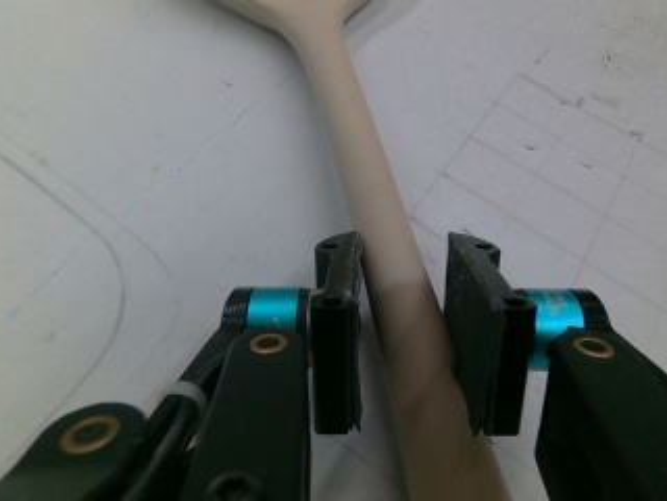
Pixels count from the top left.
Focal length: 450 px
How far away from the viewer does the handle at (382, 272) sit?
The photo places the handle at (382, 272) at a depth of 95 mm.
Need depth of the spot at (115, 222) from the camera.
The distance from the camera to the spot at (115, 222) comes out to 121 mm.
The spot at (207, 21) and the handle at (382, 272): distance?
The distance from the spot at (207, 21) to the handle at (382, 272) is 120 mm.
how far is it the spot at (115, 222) to the spot at (534, 122)
The spot at (115, 222) and the spot at (534, 122) are 134 mm apart.
Which one is farther, camera-wise: the spot at (207, 21) or the spot at (290, 259)?
Measured from the camera, the farther of the spot at (207, 21) and the spot at (290, 259) is the spot at (207, 21).
